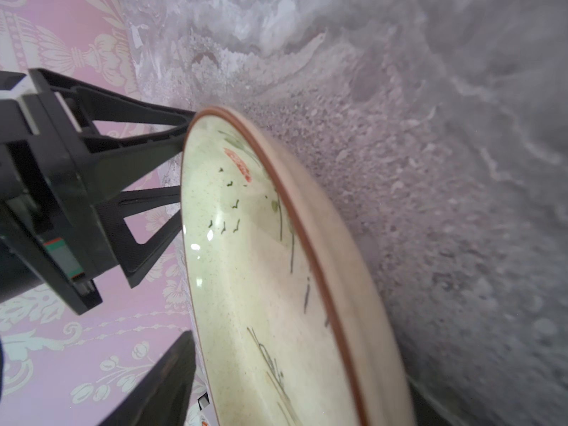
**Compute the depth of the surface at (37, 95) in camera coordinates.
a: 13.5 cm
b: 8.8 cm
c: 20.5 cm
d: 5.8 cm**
b

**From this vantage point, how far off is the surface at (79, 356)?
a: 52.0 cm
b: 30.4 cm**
b

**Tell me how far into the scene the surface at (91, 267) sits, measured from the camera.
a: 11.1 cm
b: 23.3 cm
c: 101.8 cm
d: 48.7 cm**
a

